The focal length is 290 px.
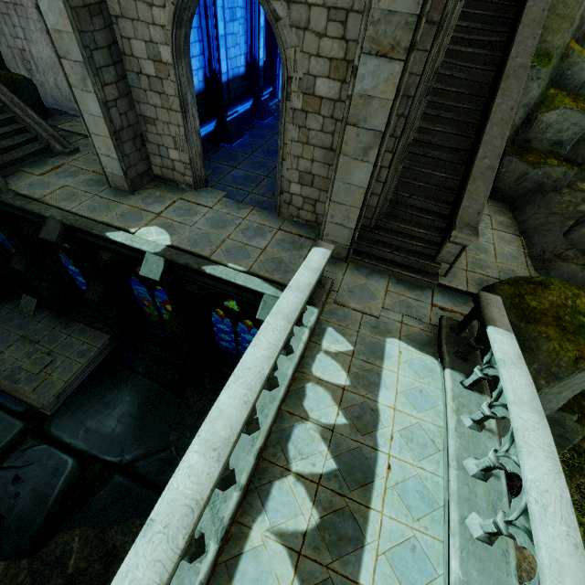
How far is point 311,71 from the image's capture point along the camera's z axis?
19.3 ft

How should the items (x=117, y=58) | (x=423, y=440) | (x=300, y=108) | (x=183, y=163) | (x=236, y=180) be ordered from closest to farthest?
(x=423, y=440) → (x=300, y=108) → (x=117, y=58) → (x=183, y=163) → (x=236, y=180)

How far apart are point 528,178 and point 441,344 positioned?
7.47m

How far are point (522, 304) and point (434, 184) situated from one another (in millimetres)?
3481

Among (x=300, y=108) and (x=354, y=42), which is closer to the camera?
(x=354, y=42)

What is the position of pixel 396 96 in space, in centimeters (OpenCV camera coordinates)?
(170, -320, 478)

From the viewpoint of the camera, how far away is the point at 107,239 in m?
7.48

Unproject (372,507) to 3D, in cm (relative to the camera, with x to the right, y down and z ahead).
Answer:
(102, 276, 375)

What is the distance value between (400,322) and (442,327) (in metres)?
0.82

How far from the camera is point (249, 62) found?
1210cm

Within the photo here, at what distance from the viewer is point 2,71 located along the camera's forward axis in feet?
35.6

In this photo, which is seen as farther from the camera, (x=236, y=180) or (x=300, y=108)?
(x=236, y=180)

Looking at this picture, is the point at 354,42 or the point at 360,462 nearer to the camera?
the point at 360,462

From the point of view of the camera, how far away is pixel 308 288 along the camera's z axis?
14.8 feet

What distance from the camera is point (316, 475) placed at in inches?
155

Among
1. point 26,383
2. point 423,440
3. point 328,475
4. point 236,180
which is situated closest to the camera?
point 328,475

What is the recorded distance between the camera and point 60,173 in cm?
918

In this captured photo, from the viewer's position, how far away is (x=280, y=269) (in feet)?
23.4

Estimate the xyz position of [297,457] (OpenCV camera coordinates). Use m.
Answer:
(0.07, 2.29, 4.06)

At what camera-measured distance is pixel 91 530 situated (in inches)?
336

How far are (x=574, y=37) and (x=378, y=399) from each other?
13.1 metres

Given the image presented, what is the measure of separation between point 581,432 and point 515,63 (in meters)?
8.86

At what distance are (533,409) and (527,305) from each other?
3593 mm
